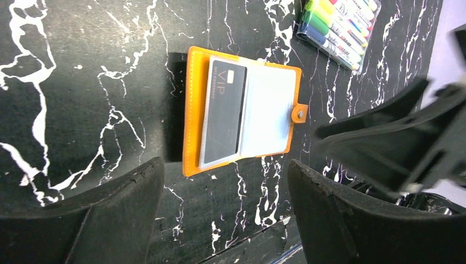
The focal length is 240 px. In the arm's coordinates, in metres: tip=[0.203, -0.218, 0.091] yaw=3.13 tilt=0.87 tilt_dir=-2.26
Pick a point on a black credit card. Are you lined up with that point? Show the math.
Black credit card: at (228, 73)
Spot straight below the gripper: (187, 144)
Gap right in the picture: about 0.042 m
Gap up in the picture: about 0.054 m
Picture right, in the arm's axes = (cos(yaw), sin(yaw)) = (cos(3.13), sin(3.13)) = (-1.000, 0.012)
Picture up, in the arm's axes = (-sin(yaw), cos(yaw)) = (-0.012, -1.000)
Move = gap right * picture right + gap up * picture up = 0.042 * (-1.000, 0.012) + 0.054 * (-0.012, -1.000) = (-0.043, -0.053) m
Target = tip + move = (0.203, -0.218) + (-0.043, -0.053) = (0.160, -0.271) m
Distance to move = sqrt((-0.043)^2 + (-0.053)^2) = 0.068 m
Lined up (within 0.02 m)? 0.068 >= 0.02, so no
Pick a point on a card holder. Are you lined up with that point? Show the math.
Card holder: at (272, 112)
Spot straight below the gripper: (187, 144)
Gap right in the picture: about 0.111 m
Gap up in the picture: about 0.014 m
Picture right, in the arm's axes = (cos(yaw), sin(yaw)) = (cos(3.13), sin(3.13)) = (-1.000, 0.012)
Picture up, in the arm's axes = (-sin(yaw), cos(yaw)) = (-0.012, -1.000)
Move = gap right * picture right + gap up * picture up = 0.111 * (-1.000, 0.012) + 0.014 * (-0.012, -1.000) = (-0.111, -0.013) m
Target = tip + move = (0.203, -0.218) + (-0.111, -0.013) = (0.092, -0.231) m
Distance to move = sqrt((-0.111)^2 + (-0.013)^2) = 0.112 m
Lined up (within 0.02 m)? 0.112 >= 0.02, so no
